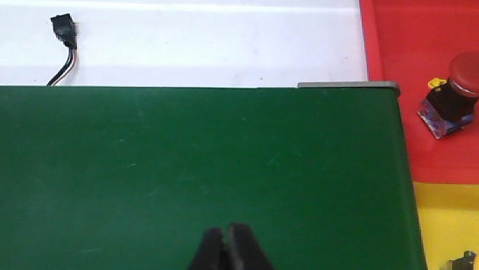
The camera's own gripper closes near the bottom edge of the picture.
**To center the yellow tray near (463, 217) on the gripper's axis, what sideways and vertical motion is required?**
right by 7.5 in and down by 4.4 in

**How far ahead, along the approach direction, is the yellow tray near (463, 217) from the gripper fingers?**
8.5 in

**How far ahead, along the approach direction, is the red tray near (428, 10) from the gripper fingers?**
15.0 in

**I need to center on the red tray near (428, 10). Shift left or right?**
right

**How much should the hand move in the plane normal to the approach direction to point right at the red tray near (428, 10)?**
right by 8.3 in and up by 1.6 in

